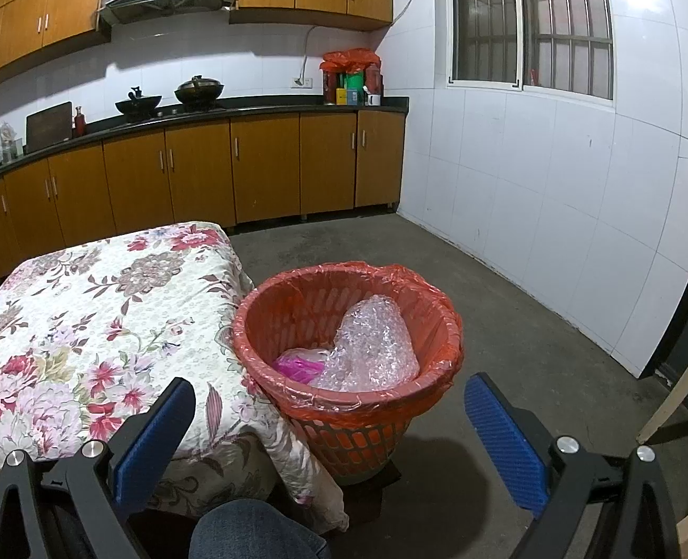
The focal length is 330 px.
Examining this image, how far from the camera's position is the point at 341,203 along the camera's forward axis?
2144mm

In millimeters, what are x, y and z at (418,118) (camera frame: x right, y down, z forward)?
(498, -1060, 1918)

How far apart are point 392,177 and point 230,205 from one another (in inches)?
44.37

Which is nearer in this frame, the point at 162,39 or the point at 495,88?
the point at 495,88

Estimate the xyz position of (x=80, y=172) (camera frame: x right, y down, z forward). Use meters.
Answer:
(-1.460, -0.612, 1.296)

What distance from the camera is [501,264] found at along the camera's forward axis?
1.58 meters

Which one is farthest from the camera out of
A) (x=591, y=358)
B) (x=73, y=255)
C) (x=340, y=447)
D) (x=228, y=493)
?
(x=591, y=358)

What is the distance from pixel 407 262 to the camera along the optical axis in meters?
1.68

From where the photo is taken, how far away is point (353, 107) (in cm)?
186.5

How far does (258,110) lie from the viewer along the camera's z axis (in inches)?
64.13

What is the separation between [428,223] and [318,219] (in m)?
0.74

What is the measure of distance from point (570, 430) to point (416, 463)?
1.688 ft

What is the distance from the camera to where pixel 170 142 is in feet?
4.89

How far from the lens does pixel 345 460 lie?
1.224ft

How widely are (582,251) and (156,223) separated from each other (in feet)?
7.20

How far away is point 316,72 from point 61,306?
2.41 m

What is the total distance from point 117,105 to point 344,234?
168.5 centimetres

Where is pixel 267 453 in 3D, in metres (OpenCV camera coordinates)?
(-0.074, 0.173, 0.284)

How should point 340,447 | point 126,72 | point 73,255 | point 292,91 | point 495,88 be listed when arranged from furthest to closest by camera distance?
point 292,91 → point 126,72 → point 495,88 → point 73,255 → point 340,447

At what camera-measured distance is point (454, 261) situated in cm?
171.3

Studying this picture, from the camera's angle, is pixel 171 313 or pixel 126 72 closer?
pixel 171 313

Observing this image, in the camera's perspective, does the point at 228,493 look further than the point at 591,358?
No

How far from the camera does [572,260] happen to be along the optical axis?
117.3cm
